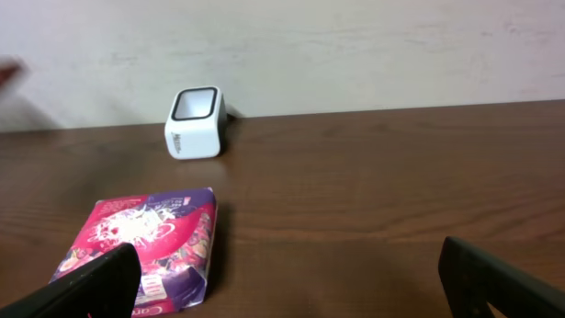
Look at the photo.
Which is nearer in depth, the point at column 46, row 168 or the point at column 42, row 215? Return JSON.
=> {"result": "point at column 42, row 215"}
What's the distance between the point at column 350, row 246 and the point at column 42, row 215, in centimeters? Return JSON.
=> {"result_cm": 41.6}
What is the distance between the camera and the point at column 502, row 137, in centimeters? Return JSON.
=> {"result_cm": 45.3}
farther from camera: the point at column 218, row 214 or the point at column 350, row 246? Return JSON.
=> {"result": "point at column 218, row 214"}
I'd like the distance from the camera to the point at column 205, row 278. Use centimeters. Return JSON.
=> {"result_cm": 25.1}
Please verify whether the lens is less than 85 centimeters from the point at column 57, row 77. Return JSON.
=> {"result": true}
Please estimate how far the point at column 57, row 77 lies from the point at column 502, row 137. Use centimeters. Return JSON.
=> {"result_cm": 83.3}
